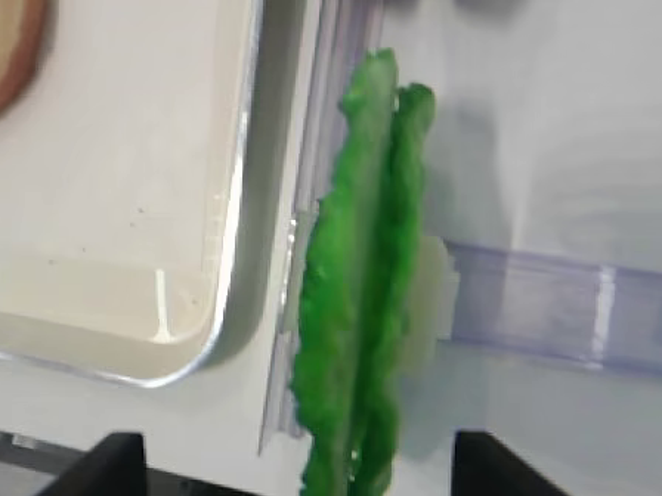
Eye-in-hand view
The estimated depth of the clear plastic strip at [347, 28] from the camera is 24.0cm.
